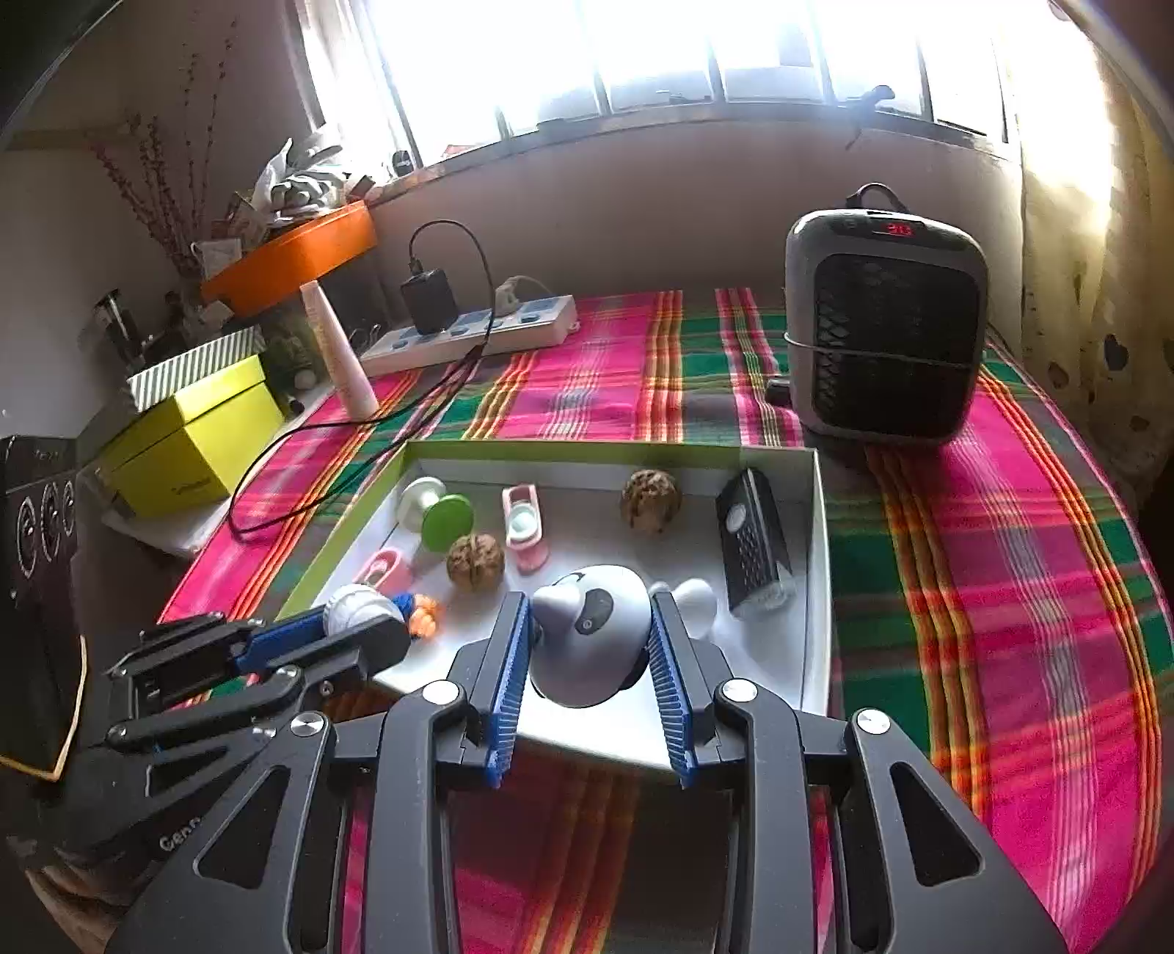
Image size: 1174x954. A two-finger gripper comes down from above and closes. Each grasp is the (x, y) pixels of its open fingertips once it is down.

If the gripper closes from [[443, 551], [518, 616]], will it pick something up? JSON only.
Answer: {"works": true}

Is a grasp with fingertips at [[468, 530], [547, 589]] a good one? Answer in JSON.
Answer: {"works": false, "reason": "blocked"}

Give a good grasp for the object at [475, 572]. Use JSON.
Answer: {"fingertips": [[440, 569], [526, 592]]}

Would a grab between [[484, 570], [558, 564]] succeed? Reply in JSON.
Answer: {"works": false, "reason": "blocked"}

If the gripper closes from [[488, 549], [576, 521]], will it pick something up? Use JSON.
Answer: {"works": false, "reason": "blocked"}

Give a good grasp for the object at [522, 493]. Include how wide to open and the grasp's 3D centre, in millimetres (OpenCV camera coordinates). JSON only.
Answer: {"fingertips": [[495, 520], [574, 548]], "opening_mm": 53, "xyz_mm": [-27, 22, 234]}

